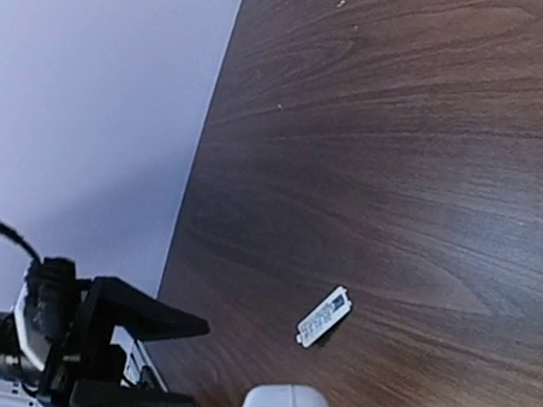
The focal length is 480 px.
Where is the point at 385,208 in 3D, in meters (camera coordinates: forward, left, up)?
(0.351, -0.085, -0.003)

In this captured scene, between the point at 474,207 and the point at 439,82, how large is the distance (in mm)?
104

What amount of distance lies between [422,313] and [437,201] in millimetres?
74

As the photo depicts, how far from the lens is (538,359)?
21.1cm

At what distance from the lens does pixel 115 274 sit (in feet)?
2.667

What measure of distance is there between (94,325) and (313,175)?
0.243 m

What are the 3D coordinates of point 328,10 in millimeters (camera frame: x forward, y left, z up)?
(508, -65, 217)

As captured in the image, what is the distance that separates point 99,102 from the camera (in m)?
0.771

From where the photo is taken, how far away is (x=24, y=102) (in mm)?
716

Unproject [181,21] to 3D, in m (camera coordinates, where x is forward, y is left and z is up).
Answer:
(0.815, 0.159, 0.329)

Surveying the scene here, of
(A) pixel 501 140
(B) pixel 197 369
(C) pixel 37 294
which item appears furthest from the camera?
(B) pixel 197 369

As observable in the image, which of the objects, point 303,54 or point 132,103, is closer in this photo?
point 303,54

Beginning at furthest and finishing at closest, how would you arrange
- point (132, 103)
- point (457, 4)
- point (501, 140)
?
point (132, 103), point (457, 4), point (501, 140)

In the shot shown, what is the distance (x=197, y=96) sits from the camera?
840mm

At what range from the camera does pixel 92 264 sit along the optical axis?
793 millimetres

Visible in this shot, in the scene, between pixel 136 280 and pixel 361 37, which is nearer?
pixel 361 37

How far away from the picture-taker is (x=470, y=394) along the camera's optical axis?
24.0 cm

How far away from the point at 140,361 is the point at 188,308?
0.740 feet

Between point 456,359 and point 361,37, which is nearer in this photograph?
point 456,359

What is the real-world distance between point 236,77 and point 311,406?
0.687 meters

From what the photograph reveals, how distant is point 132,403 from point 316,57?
393 mm

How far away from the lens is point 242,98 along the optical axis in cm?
67.7

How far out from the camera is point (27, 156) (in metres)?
0.728
